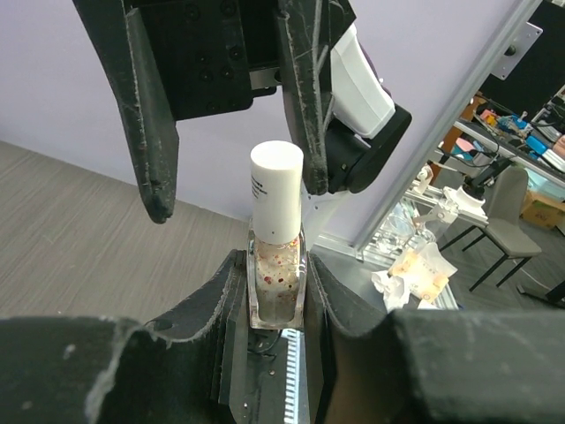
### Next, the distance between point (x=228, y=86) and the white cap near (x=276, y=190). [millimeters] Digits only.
82

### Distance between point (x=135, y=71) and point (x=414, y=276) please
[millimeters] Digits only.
900

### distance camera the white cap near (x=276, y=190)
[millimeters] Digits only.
100

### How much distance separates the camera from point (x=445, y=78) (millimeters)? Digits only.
710

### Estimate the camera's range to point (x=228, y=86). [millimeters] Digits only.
160

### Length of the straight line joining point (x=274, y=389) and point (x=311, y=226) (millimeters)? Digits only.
292

